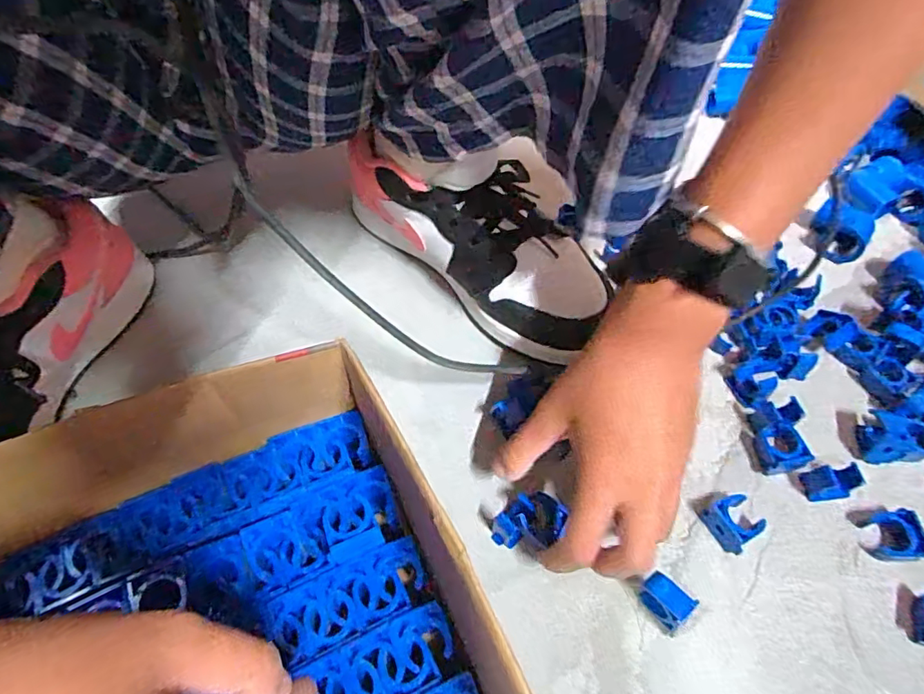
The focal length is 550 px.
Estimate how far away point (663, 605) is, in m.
0.29
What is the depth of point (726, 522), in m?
0.32
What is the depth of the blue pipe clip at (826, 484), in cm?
34.0
